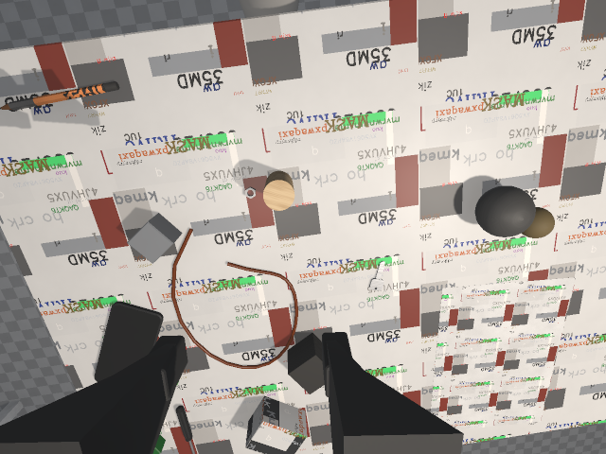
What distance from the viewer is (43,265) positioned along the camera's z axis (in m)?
0.441

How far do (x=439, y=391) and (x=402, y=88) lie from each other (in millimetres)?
492

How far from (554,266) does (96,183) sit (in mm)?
656

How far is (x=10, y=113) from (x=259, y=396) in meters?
0.518

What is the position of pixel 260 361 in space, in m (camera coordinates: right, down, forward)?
(-0.067, 0.214, 0.515)

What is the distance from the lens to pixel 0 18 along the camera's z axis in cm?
108.9

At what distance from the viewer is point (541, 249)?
48.1cm

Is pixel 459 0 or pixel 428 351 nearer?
pixel 459 0

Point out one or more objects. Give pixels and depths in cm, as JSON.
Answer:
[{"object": "nut", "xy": [248, 195], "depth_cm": 42.2}, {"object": "cube", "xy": [154, 237], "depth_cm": 39.7}, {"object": "ball", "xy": [505, 211], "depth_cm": 39.2}, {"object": "cylinder", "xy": [278, 191], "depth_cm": 36.4}, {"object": "block", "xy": [307, 363], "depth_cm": 45.9}, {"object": "pencil", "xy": [62, 96], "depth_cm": 36.8}]

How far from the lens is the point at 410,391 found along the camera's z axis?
55.4 centimetres

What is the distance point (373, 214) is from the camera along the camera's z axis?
447 mm

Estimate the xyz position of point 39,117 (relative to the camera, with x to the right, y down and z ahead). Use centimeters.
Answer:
(-31.0, -12.8, 38.2)

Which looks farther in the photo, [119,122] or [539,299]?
[539,299]

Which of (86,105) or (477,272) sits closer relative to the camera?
(86,105)

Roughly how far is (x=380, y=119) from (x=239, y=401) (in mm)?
487

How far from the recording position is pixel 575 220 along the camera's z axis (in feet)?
1.539

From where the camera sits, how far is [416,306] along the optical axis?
500mm

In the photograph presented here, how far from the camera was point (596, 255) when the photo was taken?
490mm
